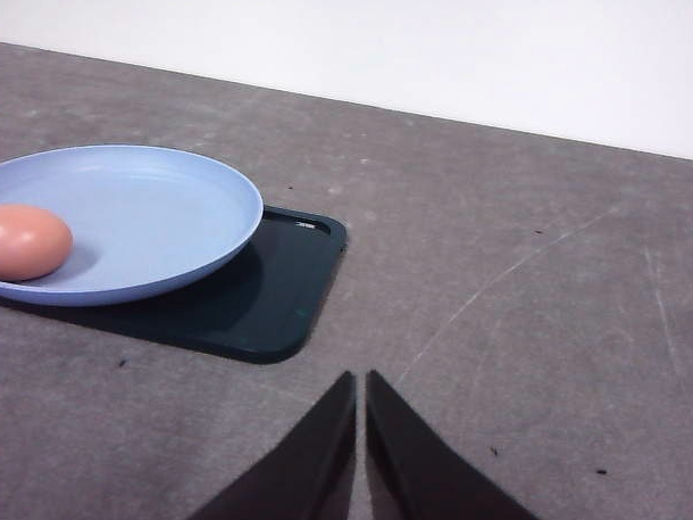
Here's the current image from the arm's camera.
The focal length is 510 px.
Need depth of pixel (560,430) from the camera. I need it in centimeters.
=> 27.0 cm
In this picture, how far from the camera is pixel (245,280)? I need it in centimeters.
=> 34.1 cm
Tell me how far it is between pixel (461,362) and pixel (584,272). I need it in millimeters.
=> 167 mm
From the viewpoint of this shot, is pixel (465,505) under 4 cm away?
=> Nope
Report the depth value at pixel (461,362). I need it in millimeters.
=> 305 mm
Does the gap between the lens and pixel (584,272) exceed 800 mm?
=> Nope
